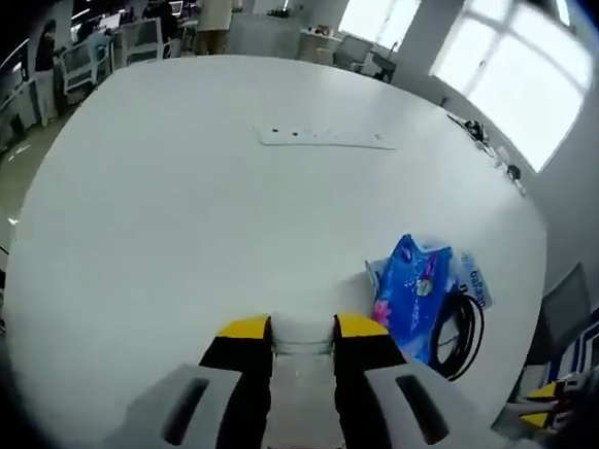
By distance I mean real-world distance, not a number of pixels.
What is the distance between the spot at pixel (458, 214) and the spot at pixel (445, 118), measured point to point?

94.8 centimeters

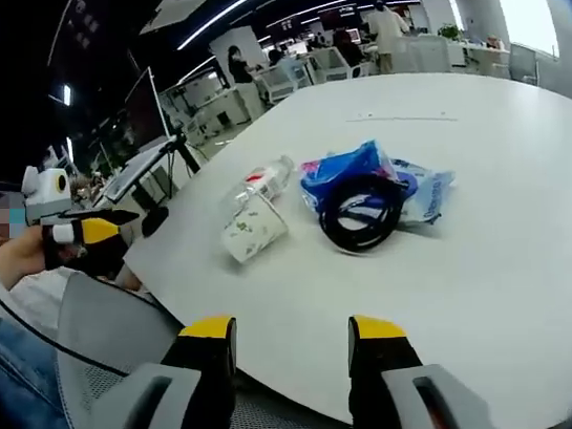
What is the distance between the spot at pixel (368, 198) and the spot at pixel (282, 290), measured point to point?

16.5 centimeters

